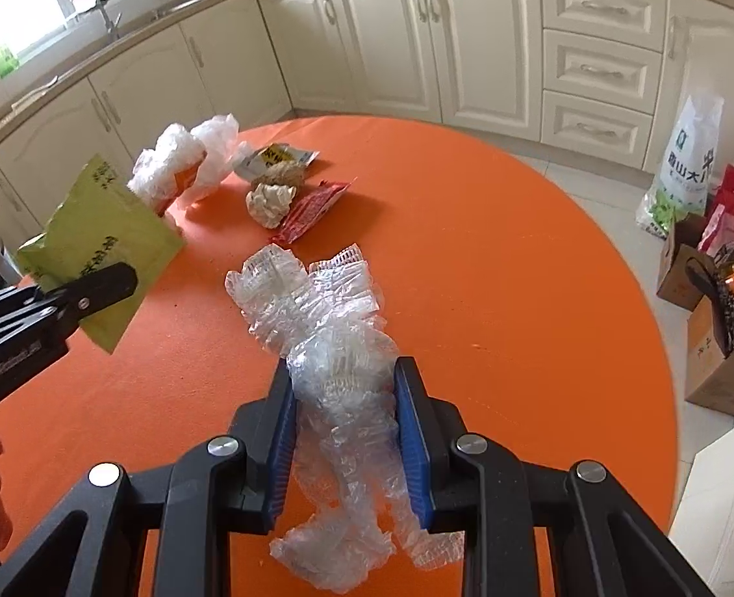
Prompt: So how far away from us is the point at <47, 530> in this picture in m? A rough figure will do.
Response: 0.05 meters

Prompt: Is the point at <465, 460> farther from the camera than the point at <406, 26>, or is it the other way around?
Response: the point at <406, 26>

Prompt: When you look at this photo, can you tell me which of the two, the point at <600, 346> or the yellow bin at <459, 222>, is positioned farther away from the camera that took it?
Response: I can't tell, because I don't see any yellow bin.

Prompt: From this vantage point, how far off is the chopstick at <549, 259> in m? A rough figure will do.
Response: I don't see any chopstick in this image.

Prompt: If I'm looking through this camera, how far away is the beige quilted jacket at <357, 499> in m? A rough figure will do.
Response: I can't spot any beige quilted jacket.

